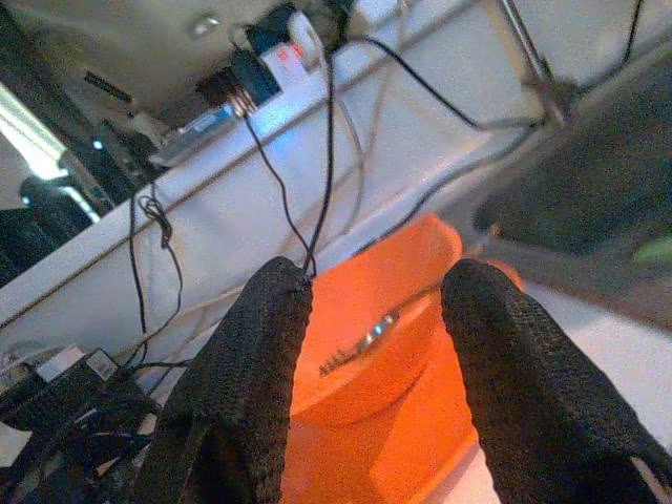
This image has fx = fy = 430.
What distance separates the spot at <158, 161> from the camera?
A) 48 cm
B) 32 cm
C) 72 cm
A) 48 cm
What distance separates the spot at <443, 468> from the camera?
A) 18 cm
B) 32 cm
A) 18 cm
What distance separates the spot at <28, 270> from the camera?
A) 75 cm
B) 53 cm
B) 53 cm
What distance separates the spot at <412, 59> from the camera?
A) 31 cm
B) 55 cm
B) 55 cm
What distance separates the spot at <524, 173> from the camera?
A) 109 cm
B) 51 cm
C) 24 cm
B) 51 cm
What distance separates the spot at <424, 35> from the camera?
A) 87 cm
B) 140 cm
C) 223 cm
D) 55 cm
D) 55 cm
